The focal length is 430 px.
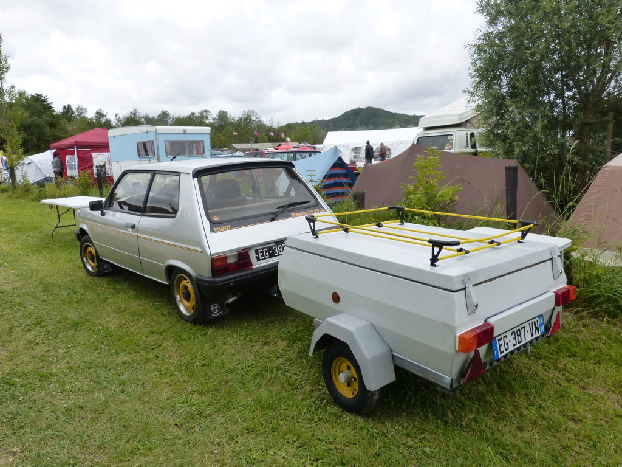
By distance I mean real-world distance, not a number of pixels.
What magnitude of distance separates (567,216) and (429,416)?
3932 mm

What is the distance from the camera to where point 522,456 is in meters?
2.51

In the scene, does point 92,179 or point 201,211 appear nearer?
point 201,211

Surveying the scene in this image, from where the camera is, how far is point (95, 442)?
278 centimetres

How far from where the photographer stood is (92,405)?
3158 mm

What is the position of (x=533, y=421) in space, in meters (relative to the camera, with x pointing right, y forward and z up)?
(1.47, 2.82, -1.24)

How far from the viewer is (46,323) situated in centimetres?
462

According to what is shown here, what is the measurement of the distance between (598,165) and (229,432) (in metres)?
8.29

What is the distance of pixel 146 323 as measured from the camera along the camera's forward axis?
4.54 meters

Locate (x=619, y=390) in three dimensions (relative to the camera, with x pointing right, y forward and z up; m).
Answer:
(2.24, 3.10, -1.14)

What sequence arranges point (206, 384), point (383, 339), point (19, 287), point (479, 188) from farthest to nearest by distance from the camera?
point (479, 188), point (19, 287), point (206, 384), point (383, 339)

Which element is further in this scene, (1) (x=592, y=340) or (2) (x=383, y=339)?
(1) (x=592, y=340)

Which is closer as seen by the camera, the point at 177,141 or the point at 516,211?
the point at 516,211

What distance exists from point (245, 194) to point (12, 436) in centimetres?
277

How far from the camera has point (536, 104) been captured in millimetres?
7957

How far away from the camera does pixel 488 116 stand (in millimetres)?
8625

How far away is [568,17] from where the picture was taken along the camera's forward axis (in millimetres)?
7203

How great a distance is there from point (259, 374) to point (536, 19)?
25.2 ft

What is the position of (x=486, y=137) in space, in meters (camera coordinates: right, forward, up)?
(3.63, 8.80, 1.98)

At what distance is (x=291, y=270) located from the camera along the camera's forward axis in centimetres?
330

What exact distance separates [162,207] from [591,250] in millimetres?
4743

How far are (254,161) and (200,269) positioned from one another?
133 cm

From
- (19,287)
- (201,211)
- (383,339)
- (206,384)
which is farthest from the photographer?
(19,287)
